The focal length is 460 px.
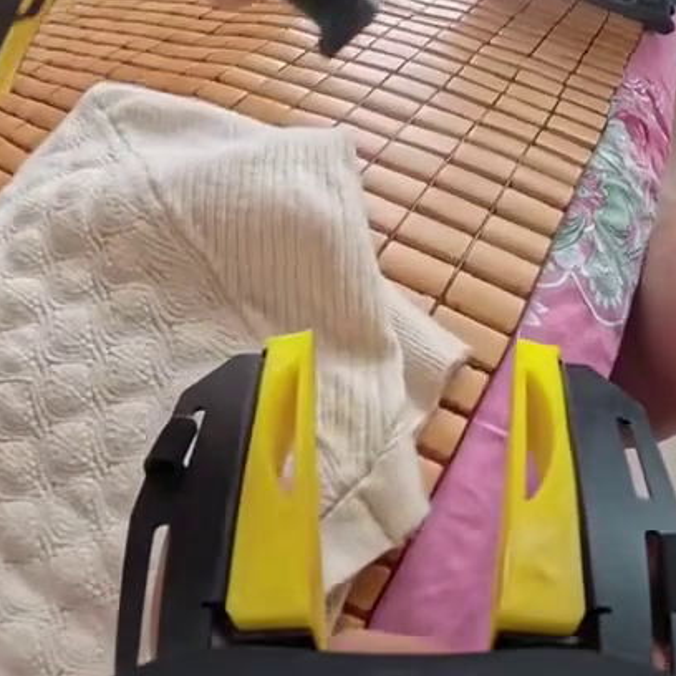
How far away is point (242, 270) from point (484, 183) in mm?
172

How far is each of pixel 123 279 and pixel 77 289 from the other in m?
0.029

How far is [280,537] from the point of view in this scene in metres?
0.074

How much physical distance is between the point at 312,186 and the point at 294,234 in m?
0.026

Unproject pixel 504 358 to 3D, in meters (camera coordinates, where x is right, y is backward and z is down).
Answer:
(0.090, -0.242, 0.012)

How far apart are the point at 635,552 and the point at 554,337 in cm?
20.7

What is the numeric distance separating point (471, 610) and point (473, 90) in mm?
374

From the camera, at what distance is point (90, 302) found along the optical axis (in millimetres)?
240

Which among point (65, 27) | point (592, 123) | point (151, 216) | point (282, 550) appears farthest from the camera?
point (65, 27)

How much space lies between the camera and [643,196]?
31.6cm

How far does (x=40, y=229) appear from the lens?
239 mm

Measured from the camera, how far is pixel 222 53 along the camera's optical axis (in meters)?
0.398

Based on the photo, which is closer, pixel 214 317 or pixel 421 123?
pixel 214 317

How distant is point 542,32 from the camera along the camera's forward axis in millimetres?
393

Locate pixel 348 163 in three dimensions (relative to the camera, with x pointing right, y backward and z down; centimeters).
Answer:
(0.4, -24.0, -9.3)

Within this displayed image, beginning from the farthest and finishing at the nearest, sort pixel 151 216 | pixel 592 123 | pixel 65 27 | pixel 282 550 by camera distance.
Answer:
pixel 65 27, pixel 592 123, pixel 151 216, pixel 282 550

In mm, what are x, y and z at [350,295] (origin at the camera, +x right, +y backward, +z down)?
(6, -227, -20)

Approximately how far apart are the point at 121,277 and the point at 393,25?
14.30 inches

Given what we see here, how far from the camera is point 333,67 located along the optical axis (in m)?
0.370

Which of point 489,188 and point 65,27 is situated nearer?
point 489,188

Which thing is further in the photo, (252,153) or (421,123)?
(421,123)

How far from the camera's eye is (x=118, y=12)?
1.597 ft

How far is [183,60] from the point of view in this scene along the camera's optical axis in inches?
15.91
